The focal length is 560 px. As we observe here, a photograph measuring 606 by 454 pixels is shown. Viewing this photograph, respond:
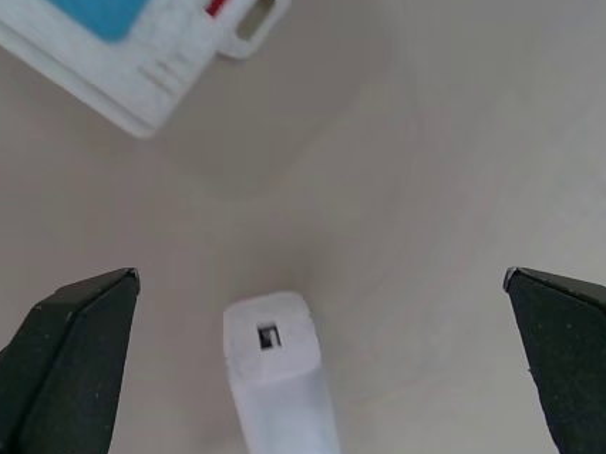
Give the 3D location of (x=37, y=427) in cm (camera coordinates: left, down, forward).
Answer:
(3.0, 2.3, 6.0)

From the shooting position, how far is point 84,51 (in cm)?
9.5

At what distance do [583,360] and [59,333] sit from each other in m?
0.073

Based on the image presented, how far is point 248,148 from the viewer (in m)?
0.131

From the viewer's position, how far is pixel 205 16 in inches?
3.77

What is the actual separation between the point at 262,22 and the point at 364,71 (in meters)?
0.026

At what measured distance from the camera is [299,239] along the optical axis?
14.5 centimetres

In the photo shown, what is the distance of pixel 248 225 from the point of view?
0.461ft

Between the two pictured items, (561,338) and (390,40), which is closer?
(561,338)

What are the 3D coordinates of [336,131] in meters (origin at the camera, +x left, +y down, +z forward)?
(-0.008, -0.022, 0.134)

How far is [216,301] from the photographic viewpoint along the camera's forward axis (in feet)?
0.480

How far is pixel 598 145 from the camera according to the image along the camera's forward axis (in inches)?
5.85

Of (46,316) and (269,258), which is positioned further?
(269,258)

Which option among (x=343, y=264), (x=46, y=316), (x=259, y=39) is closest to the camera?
(x=46, y=316)

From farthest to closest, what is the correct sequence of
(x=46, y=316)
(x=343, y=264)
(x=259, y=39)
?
(x=343, y=264), (x=259, y=39), (x=46, y=316)

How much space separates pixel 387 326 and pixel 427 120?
5.8 cm

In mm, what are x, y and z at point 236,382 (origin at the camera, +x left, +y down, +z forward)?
(16, 37, 133)

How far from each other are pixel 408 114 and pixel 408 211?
2.5 centimetres

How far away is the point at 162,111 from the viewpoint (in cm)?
10.3

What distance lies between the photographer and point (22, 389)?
61mm

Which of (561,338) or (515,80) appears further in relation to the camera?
(515,80)

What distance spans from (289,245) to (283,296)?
0.045ft

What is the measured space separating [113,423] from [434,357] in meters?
0.102
